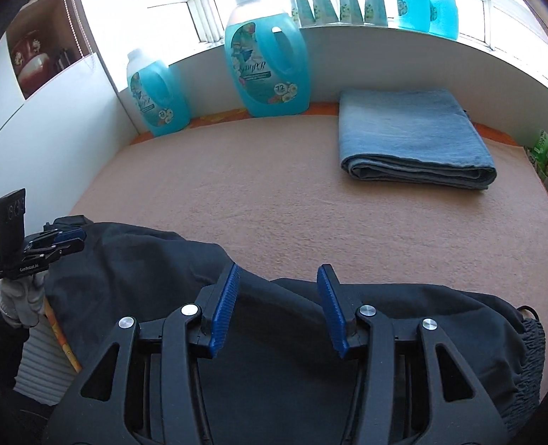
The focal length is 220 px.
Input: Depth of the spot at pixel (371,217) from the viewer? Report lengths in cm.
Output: 21.3 cm.
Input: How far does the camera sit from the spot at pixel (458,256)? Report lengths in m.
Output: 0.159 m.
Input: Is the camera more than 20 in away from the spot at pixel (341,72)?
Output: No.
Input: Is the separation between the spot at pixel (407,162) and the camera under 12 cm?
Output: No.
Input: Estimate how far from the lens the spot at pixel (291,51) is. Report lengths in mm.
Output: 305 mm.
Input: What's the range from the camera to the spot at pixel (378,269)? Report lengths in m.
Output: 0.178 m.
